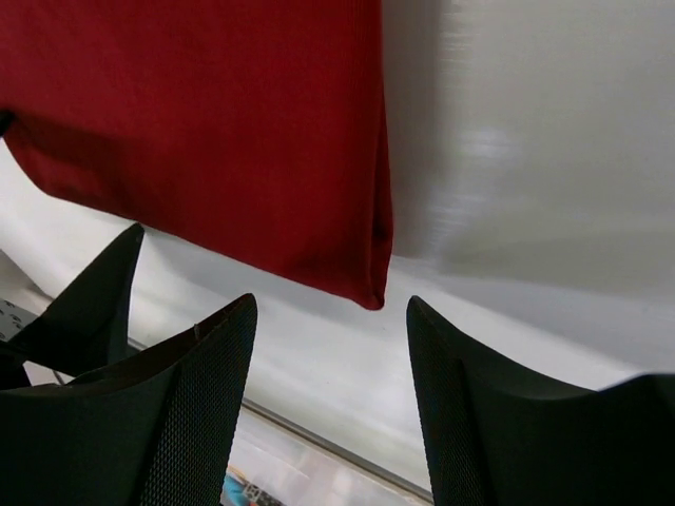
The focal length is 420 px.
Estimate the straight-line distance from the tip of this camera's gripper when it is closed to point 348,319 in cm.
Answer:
6.3

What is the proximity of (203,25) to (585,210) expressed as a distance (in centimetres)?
11.7

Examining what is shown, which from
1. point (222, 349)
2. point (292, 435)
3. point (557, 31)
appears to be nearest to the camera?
point (557, 31)

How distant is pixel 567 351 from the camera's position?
0.15m

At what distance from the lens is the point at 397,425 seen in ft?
0.89

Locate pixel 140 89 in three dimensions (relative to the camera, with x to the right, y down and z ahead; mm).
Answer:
(-74, -57, 146)

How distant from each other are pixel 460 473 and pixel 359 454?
0.31 meters

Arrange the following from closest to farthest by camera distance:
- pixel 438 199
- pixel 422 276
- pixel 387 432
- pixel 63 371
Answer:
pixel 438 199, pixel 422 276, pixel 63 371, pixel 387 432

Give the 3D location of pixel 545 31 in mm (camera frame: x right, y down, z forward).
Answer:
(42, -47, 87)

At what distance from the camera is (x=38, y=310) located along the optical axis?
2.198 ft

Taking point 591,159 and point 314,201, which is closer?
point 591,159

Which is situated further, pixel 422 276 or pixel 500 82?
pixel 422 276

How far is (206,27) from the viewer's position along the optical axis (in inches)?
4.53

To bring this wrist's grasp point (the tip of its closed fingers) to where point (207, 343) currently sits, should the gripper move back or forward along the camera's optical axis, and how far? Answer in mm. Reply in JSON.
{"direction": "back", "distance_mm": 51}

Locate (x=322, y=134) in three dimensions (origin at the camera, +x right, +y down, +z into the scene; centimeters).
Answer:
(-0.7, -3.3, 11.9)

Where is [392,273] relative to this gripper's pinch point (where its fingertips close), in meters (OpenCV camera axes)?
(0.024, -0.010, 0.019)

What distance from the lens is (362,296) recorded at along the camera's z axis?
156 millimetres

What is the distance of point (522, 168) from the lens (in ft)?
0.36

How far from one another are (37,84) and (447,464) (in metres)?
0.22

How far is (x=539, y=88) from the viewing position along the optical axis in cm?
9.5

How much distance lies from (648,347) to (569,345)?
0.02m

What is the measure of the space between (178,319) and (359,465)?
20.5cm

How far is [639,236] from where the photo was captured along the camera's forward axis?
0.349 ft

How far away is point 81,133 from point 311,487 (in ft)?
1.70

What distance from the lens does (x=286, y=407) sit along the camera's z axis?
1.226ft

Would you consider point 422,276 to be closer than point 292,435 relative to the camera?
Yes

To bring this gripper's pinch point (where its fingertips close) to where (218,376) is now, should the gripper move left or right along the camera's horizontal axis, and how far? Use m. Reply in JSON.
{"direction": "left", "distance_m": 0.027}
